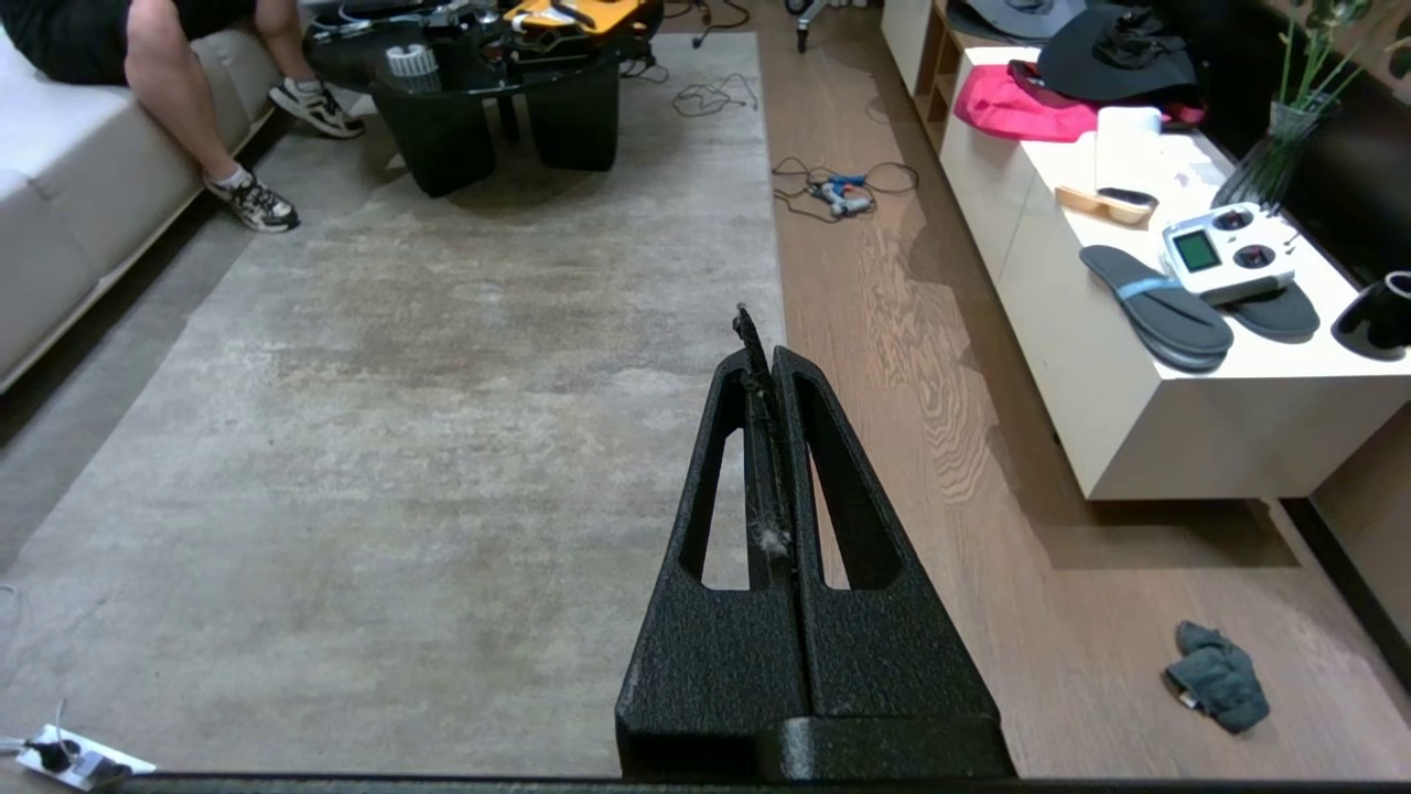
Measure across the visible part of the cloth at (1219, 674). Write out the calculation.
Real size ≈ 11.7 cm
Edges: (1195, 709), (1239, 646)
Size in pixels = √((1239 − 1195)² + (709 − 646)²) = 77 px
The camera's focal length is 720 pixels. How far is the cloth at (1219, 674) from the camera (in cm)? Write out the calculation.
Depth = focal length × real size ÷ size in pixels = 720 × 11.7 ÷ 77 = 109.4 cm
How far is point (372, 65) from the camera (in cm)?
169.8
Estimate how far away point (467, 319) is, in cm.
171.3
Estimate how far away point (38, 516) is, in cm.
134.8
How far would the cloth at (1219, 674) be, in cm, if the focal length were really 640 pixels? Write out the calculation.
Depth = focal length × real size ÷ size in pixels = 640 × 11.7 ÷ 77 = 97.2 cm
